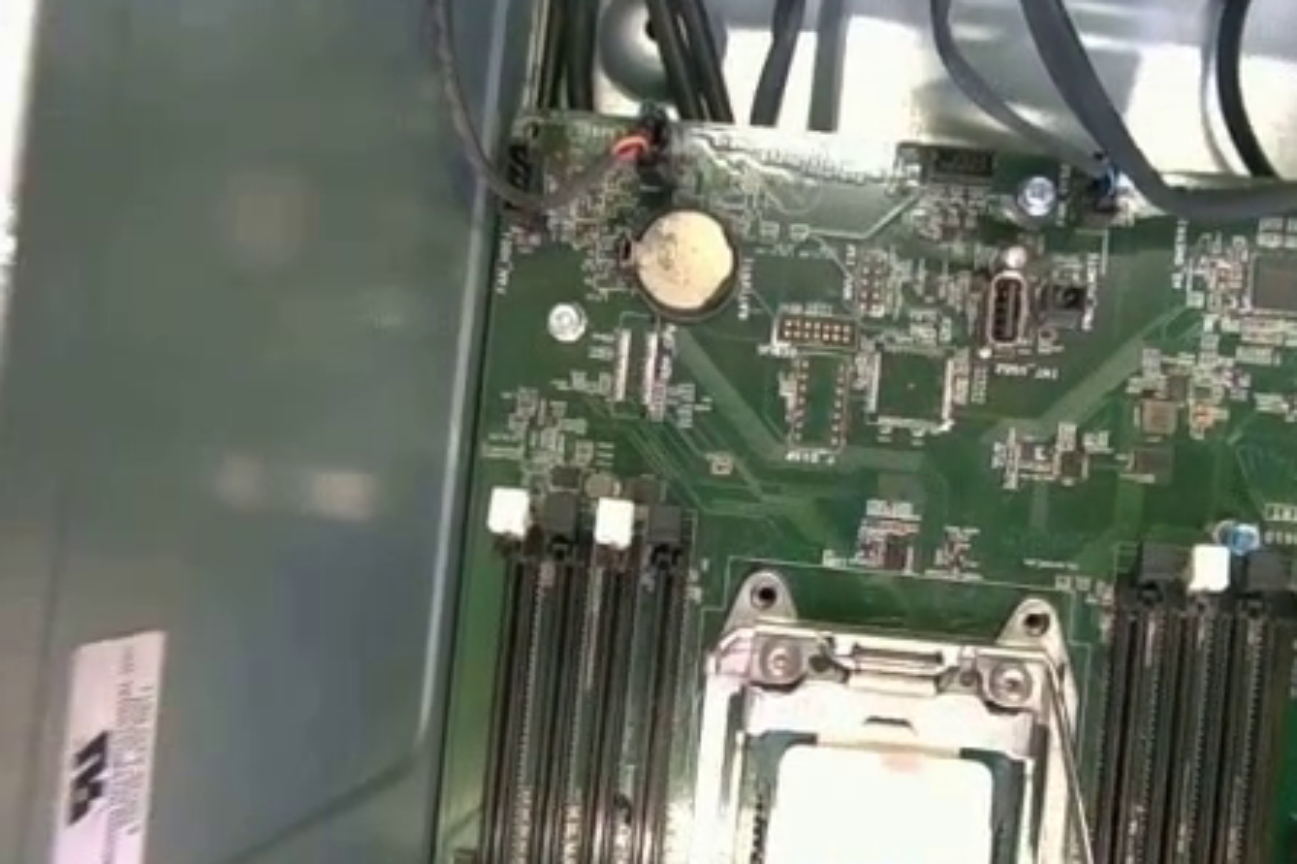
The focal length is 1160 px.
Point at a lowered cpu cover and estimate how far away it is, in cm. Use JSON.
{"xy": [888, 676], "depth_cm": 23.2}
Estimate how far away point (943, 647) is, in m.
0.232
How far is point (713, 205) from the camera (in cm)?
24.0
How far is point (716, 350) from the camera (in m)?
0.239
